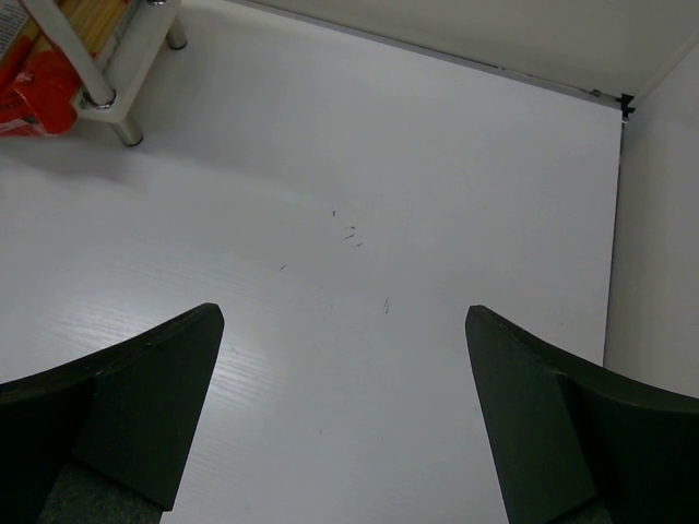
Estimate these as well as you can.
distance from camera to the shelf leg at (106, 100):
440 millimeters.
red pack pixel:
(33, 88)
